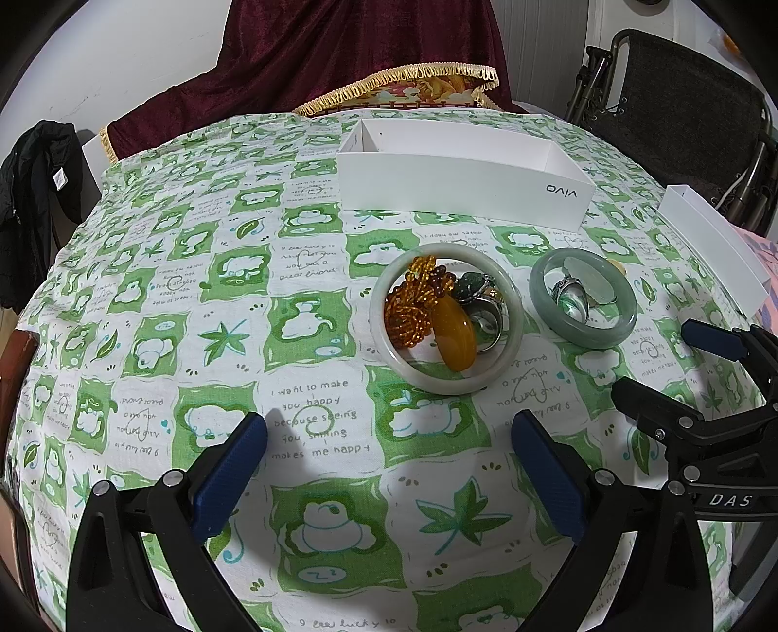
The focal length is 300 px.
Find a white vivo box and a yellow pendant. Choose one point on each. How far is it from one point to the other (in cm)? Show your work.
White vivo box: pixel (393, 163), depth ≈ 17.1 cm
Yellow pendant: pixel (455, 336), depth ≈ 11.8 cm
Offset in the image plane ≈ 11.2 cm
Depth offset = 17.1 - 11.8 = 5.3 cm
Distance = √(offset in the image plane² + depth offset²) = √(11.2² + 5.3²) = 12.4 cm
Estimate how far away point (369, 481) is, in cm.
9.9
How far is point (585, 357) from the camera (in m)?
0.130
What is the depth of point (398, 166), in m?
0.172
